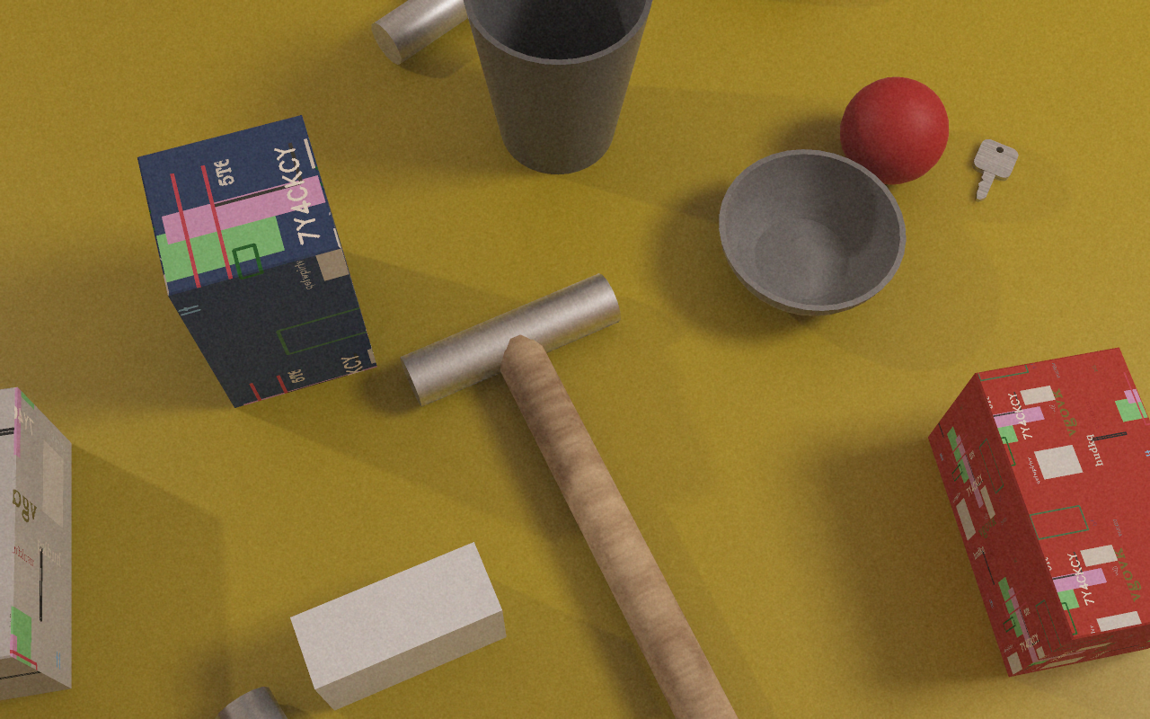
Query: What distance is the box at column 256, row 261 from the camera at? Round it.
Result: 53 cm
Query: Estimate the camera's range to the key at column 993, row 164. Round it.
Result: 69 cm
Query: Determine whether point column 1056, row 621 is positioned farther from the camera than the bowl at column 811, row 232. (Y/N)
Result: N
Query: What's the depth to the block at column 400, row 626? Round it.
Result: 53 cm
